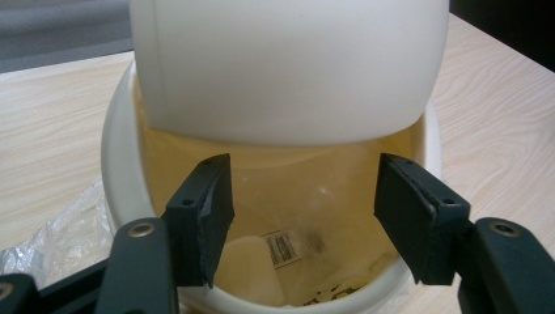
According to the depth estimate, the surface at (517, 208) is 11.9 inches from the camera.
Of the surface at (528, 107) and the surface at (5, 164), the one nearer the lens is the surface at (5, 164).
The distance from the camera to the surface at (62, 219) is 9.0 inches.
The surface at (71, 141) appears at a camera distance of 11.2 inches.
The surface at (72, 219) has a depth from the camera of 9.0 inches.
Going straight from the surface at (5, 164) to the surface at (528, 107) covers 25.8 inches.
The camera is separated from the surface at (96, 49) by 50.9 inches.
